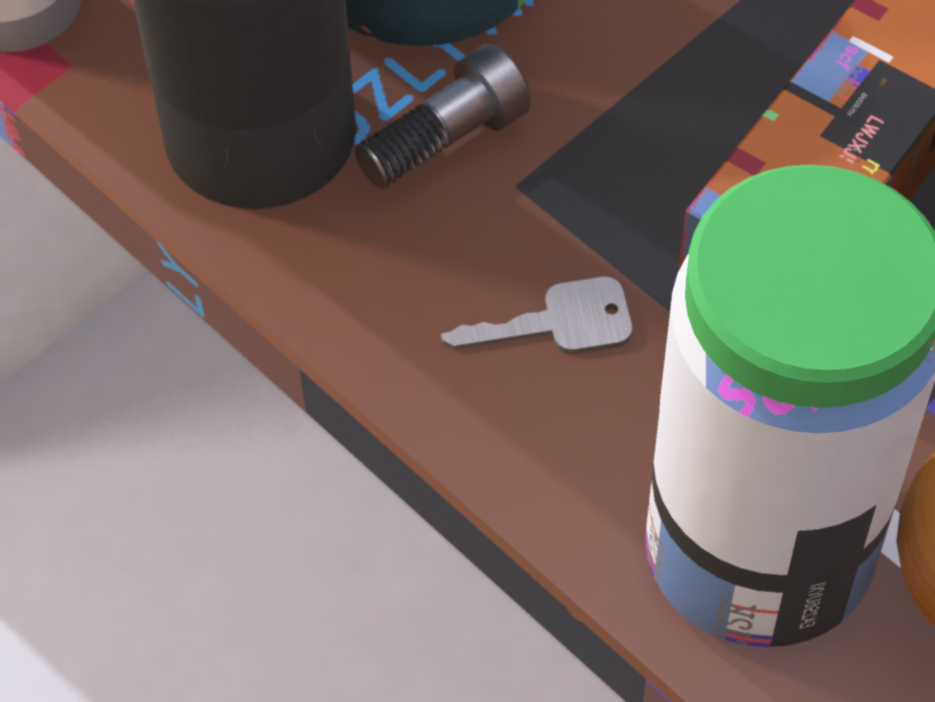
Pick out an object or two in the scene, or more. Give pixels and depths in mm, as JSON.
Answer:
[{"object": "key", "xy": [562, 319], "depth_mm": 674}, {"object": "jar", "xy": [790, 402], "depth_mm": 511}]

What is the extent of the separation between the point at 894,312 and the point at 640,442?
0.517 ft

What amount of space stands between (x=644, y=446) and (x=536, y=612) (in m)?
0.056

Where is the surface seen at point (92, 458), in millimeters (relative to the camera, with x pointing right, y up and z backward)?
(-234, -67, -1438)

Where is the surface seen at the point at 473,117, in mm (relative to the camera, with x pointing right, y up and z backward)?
(2, 71, -698)

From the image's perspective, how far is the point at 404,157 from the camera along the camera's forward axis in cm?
68.9

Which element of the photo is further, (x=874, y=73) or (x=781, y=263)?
(x=874, y=73)

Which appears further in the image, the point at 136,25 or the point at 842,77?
the point at 136,25

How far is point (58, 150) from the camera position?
71.4 cm

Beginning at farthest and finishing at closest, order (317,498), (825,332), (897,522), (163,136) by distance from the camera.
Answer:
(317,498)
(163,136)
(897,522)
(825,332)

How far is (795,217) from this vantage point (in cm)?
52.3

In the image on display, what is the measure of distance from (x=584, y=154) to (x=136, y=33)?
5.91 inches

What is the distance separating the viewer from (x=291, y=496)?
4.665ft

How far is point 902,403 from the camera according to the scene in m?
0.519

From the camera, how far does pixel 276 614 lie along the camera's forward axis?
1.380m

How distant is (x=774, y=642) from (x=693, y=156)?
0.548 feet

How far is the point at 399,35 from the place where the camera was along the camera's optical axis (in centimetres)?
72.1

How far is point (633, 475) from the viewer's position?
0.650m
